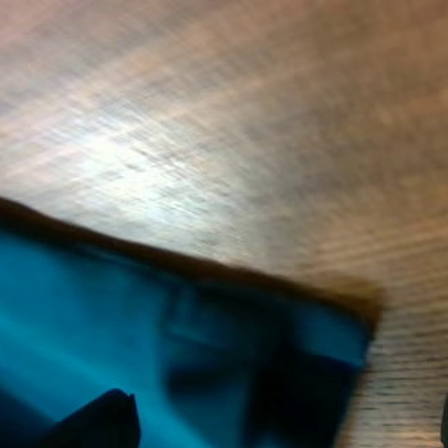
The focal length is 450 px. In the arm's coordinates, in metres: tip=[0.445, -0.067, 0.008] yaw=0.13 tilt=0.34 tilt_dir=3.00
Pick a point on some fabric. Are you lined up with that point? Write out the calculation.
Fabric: at (9, 321)
Going straight down, the gripper lands at: (312, 368)
Error right in the picture ~ -0.101 m
Error up in the picture ~ -0.006 m (as if seen from straight overhead; perspective puts the point's pixel above the landing spot)
Picture right, in the arm's axes = (cos(yaw), sin(yaw)) = (cos(0.13), sin(0.13)) = (0.992, 0.130)
Picture up, in the arm's axes = (-sin(yaw), cos(yaw)) = (-0.130, 0.992)
Move = error right * picture right + error up * picture up = -0.101 * (0.992, 0.130) + (-0.006) * (-0.130, 0.992) = (-0.099, -0.019) m
New position = tip + move = (0.445, -0.067) + (-0.099, -0.019) = (0.346, -0.086) m
Length of the move = sqrt((-0.099)**2 + (-0.019)**2) = 0.101 m
Lined up (within 0.02 m)? 0.101 >= 0.02, so no
